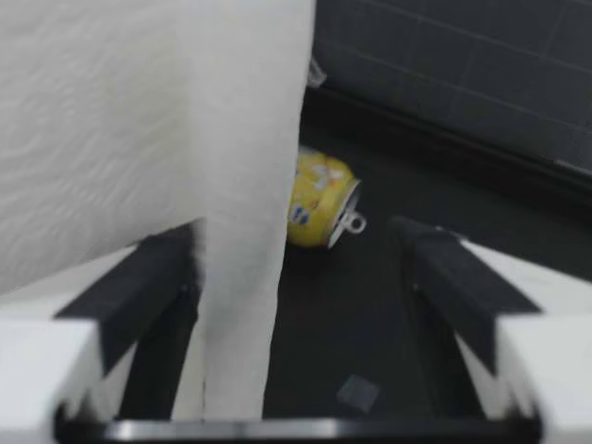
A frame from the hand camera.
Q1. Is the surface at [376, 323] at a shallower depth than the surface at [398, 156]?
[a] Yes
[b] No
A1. [a]

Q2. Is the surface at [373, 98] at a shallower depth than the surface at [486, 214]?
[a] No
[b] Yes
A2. [a]

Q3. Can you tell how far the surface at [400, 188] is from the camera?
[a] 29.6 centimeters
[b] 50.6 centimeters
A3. [b]

